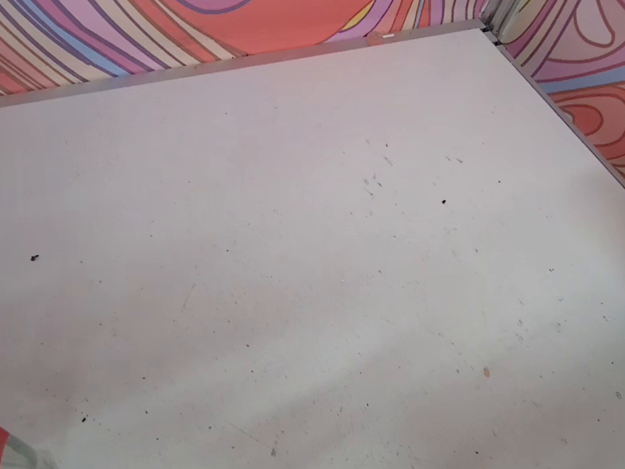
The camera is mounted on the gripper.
Find the real distance, not the image one, between the spot at (x=215, y=353) and the spot at (x=467, y=323). Measure in inches.
~8.5 inches
Which has the lower depth value, the spot at (x=221, y=167) or the spot at (x=416, y=30)?
the spot at (x=221, y=167)
Is the spot at (x=499, y=373) less than 10 inches from the camera?
nope
